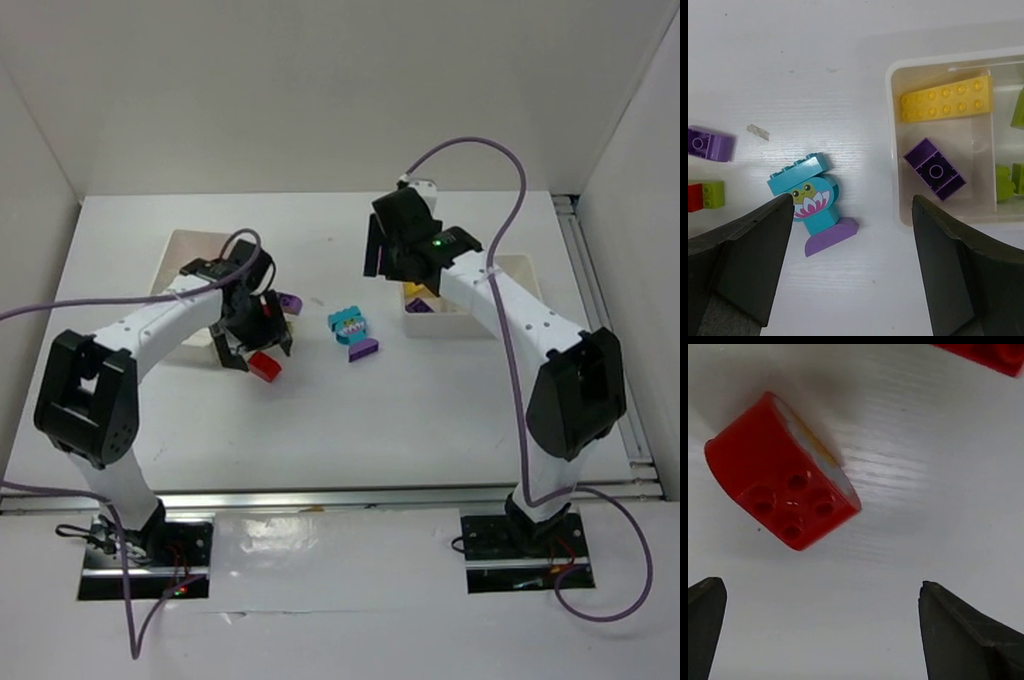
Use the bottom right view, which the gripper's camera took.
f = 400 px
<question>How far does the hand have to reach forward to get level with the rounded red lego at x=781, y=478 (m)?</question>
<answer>Looks like 0.029 metres.</answer>
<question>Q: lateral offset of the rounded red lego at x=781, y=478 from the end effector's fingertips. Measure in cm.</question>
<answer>Roughly 1.3 centimetres left for the rounded red lego at x=781, y=478.</answer>
